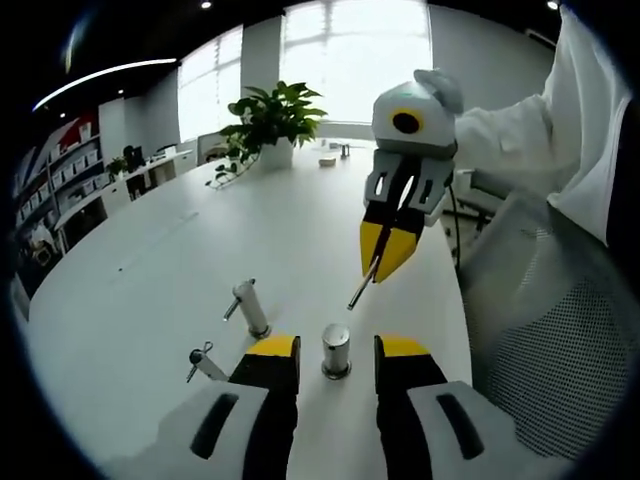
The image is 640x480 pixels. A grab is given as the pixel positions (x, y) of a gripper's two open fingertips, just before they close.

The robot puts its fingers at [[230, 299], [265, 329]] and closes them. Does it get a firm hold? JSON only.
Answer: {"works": true}

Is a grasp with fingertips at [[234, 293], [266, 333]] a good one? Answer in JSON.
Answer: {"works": true}

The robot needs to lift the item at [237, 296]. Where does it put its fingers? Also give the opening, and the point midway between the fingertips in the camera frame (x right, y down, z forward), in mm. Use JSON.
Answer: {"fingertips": [[218, 317], [282, 302]], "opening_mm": 67, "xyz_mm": [-81, 64, 185]}

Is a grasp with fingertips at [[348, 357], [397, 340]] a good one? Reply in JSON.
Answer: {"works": false, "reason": "finger_hits_object"}

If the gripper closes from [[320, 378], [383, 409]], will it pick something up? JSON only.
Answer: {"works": false, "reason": "misses"}

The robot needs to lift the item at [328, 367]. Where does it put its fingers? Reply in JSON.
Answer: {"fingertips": [[298, 365], [369, 342]]}

